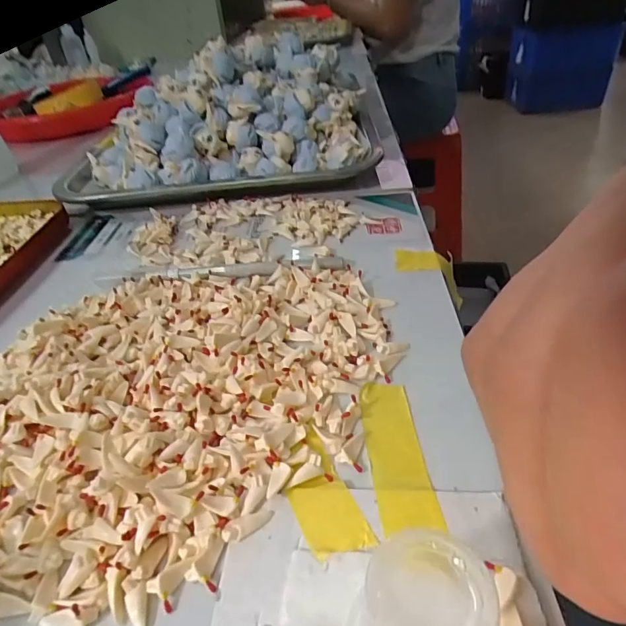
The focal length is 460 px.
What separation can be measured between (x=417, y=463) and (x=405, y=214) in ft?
0.65

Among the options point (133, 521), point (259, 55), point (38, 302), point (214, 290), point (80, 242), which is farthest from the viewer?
point (259, 55)

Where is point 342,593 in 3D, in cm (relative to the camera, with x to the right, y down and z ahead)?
(0.8, 8.0, 13.1)

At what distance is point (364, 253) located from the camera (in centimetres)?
28.4

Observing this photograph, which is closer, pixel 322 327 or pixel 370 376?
pixel 370 376

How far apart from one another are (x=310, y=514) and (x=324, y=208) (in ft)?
0.73

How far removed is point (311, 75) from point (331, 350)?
0.30 meters

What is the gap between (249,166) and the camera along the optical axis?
369 mm

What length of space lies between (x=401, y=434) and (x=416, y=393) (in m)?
0.02

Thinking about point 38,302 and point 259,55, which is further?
point 259,55

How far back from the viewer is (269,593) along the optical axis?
0.446ft

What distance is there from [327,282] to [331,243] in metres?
0.06

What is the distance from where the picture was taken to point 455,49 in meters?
1.29

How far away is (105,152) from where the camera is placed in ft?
1.34

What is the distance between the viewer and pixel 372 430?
18.1 cm

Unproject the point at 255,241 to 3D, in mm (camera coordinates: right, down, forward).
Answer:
(-38, -48, 307)

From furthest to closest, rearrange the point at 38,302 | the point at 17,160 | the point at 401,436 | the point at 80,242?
the point at 17,160 → the point at 80,242 → the point at 38,302 → the point at 401,436

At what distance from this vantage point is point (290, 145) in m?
0.36

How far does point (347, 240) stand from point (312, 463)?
170mm

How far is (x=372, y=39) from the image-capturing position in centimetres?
121.6

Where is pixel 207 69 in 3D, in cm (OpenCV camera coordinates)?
(-8.9, -20.5, 38.9)

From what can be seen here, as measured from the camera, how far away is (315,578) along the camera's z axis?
135 mm
